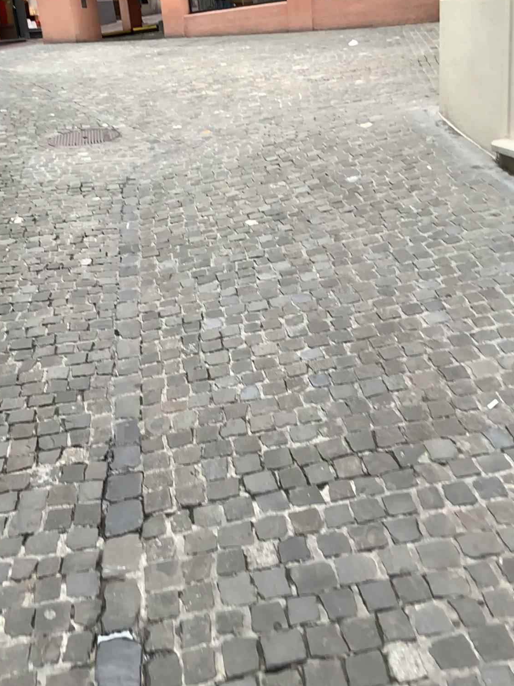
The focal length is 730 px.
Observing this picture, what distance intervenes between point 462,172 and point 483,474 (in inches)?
115

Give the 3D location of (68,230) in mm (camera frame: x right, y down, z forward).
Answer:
(-1231, -730, 4691)

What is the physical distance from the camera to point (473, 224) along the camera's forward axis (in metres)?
3.91

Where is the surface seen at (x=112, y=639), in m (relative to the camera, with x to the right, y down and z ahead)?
(-0.36, 0.74, 1.85)

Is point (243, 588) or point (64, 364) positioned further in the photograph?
point (64, 364)

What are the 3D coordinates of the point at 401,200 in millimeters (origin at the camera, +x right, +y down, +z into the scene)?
(860, -854, 4360)

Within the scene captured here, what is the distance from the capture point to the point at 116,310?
3.56 metres

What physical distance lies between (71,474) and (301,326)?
3.95ft

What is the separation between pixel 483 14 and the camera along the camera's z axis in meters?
4.52

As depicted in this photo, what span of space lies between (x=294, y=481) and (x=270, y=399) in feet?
1.59

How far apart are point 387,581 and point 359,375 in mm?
1008

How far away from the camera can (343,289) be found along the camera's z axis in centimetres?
344

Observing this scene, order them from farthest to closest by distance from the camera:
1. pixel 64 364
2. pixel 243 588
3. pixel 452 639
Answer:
pixel 64 364 → pixel 243 588 → pixel 452 639

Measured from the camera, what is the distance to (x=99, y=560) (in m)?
2.10

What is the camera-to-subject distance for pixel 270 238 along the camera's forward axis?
161 inches

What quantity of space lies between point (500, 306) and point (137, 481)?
67.4 inches

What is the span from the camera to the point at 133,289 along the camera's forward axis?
3743mm

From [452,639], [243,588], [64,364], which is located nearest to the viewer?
[452,639]

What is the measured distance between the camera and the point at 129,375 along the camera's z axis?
3.01 m

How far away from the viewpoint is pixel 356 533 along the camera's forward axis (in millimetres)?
2092

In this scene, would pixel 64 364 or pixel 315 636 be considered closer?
pixel 315 636

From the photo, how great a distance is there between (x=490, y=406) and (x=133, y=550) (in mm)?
1286

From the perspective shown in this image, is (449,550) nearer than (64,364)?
Yes
